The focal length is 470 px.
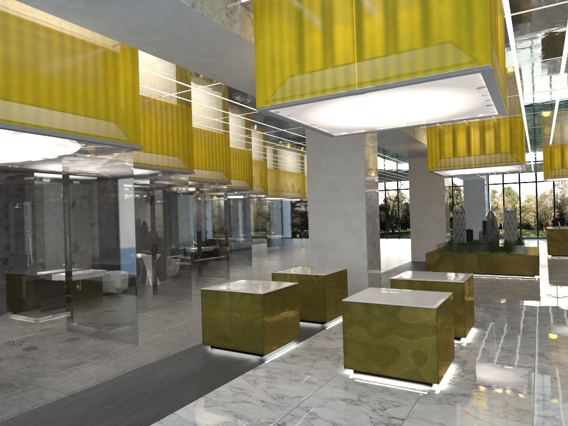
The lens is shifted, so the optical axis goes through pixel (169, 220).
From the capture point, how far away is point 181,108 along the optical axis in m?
14.1

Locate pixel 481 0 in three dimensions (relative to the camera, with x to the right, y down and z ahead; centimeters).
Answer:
(371, -261, 561)

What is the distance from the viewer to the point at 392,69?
6.22 metres

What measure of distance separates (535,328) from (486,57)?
7074mm

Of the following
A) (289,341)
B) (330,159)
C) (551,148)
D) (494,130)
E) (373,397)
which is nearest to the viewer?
(373,397)

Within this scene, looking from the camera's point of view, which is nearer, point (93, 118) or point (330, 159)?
point (93, 118)

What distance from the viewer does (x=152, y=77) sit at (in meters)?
11.4

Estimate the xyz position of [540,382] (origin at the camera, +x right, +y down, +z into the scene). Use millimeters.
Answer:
(5272, 2306, 6727)

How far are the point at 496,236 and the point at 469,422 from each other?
1754 centimetres

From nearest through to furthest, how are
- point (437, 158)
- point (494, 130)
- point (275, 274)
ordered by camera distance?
point (275, 274) < point (494, 130) < point (437, 158)

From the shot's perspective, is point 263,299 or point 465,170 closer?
point 263,299

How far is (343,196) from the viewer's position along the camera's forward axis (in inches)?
520

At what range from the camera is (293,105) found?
7.15 metres

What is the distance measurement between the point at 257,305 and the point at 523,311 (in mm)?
7904

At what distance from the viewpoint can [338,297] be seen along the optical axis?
11109mm

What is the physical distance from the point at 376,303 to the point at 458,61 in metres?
3.40

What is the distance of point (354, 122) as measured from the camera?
8.66 meters

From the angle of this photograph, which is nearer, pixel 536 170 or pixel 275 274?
pixel 275 274

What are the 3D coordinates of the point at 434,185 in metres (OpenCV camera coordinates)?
(13.45, -1.75, 23.96)

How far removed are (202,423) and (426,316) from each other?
3.47 m

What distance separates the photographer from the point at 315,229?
13.7 meters

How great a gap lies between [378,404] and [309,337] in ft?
11.5

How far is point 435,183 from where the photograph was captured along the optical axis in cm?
2393
